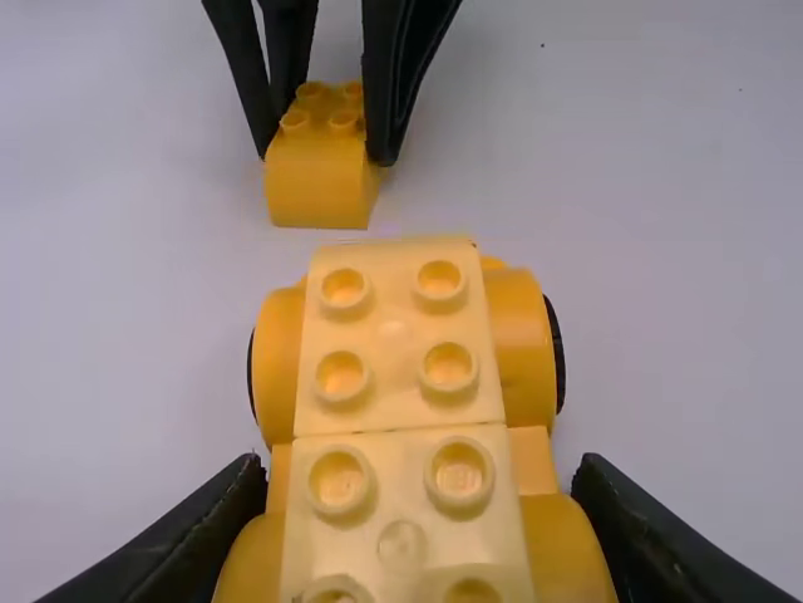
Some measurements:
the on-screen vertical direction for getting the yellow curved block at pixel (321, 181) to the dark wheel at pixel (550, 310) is down
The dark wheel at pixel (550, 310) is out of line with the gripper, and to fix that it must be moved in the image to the left.
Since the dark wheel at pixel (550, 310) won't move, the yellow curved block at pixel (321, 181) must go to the right in the image to meet it.
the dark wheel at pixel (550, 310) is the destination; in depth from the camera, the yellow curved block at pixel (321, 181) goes closer
